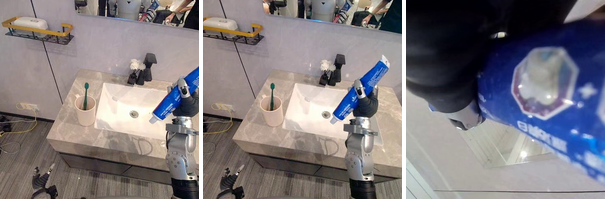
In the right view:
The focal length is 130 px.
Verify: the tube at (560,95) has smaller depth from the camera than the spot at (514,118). Yes.
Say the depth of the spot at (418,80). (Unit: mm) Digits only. 60
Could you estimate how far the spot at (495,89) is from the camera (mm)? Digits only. 74
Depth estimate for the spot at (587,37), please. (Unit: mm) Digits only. 46
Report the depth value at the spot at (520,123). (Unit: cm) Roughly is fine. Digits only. 7
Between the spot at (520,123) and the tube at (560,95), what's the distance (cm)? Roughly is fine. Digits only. 3
